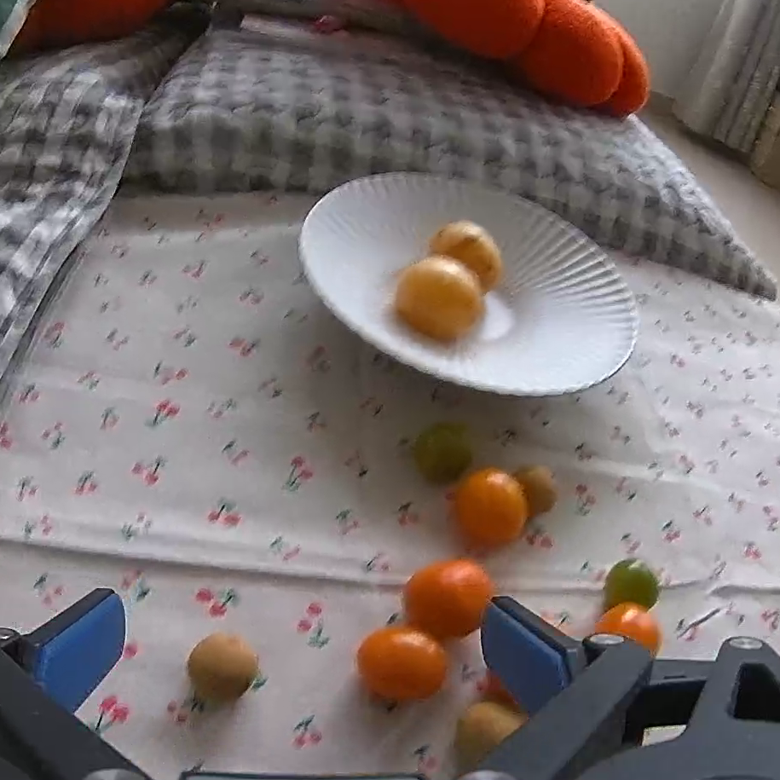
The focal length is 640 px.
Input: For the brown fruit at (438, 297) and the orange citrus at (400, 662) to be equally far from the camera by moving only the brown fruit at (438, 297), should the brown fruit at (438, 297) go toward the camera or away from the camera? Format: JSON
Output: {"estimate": "toward the camera"}
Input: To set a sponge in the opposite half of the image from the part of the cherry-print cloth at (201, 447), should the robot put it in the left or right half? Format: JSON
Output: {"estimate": "right"}
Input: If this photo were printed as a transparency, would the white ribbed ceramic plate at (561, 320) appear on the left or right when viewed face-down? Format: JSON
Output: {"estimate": "left"}
